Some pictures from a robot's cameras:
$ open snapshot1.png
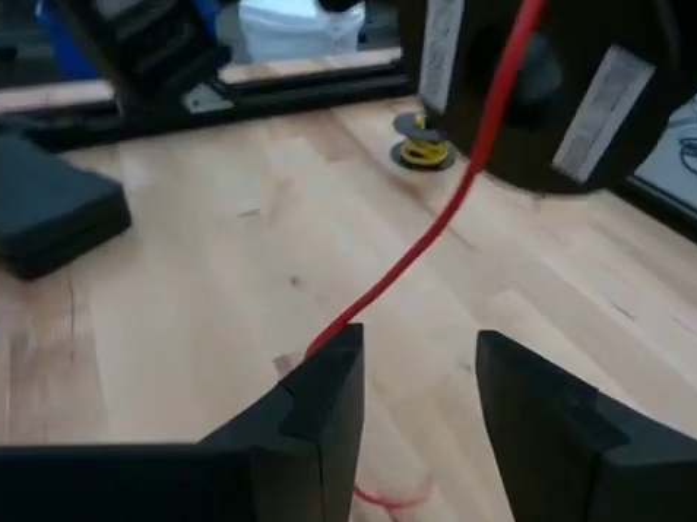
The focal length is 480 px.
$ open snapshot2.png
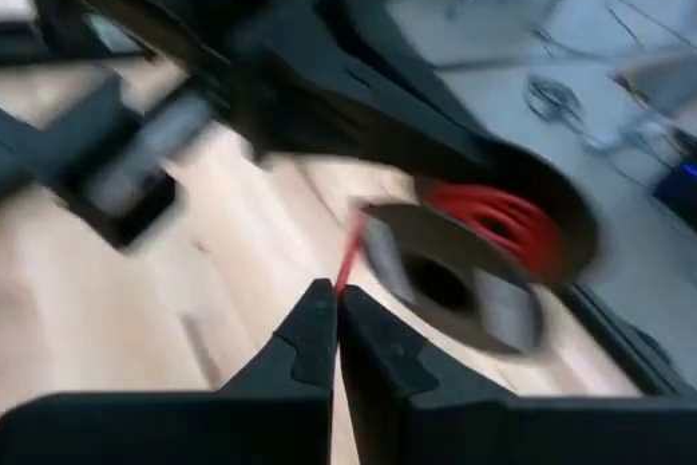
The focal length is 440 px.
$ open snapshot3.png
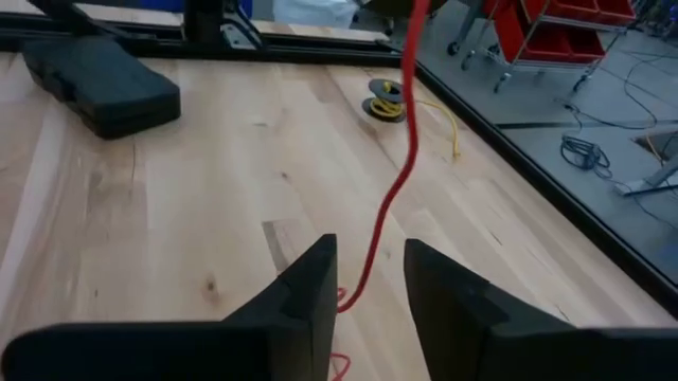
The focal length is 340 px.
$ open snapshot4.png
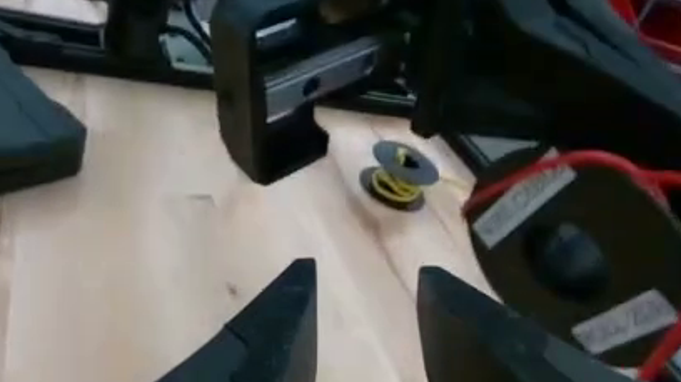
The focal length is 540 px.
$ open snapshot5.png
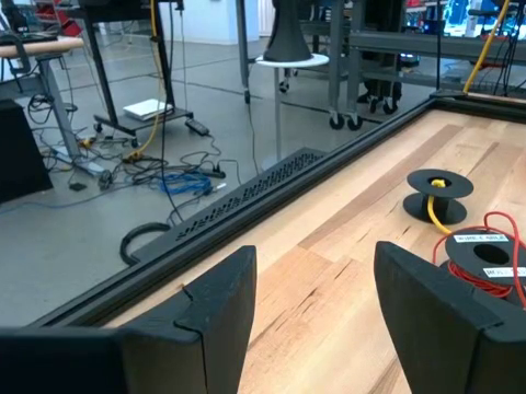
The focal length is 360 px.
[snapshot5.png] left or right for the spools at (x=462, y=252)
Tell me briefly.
The spools at (x=462, y=252) lie to the gripper's right.
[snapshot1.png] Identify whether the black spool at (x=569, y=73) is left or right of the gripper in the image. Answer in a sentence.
With respect to the fingers, the black spool at (x=569, y=73) is located on the right.
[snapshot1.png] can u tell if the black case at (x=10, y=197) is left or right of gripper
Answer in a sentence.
Relative to the end effector, the black case at (x=10, y=197) falls on the left.
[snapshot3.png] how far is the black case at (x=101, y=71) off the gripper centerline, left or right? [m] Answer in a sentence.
Measured sideways from the fingers, the position of the black case at (x=101, y=71) is 0.264 m to the left.
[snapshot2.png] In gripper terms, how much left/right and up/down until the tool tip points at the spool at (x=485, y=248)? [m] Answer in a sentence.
The planar move that aligns the end effector with the spool at (x=485, y=248) is 0.042 m to the right and 0.008 m up.
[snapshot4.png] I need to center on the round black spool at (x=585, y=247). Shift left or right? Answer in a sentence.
With respect to the fingers, the round black spool at (x=585, y=247) is located on the right.
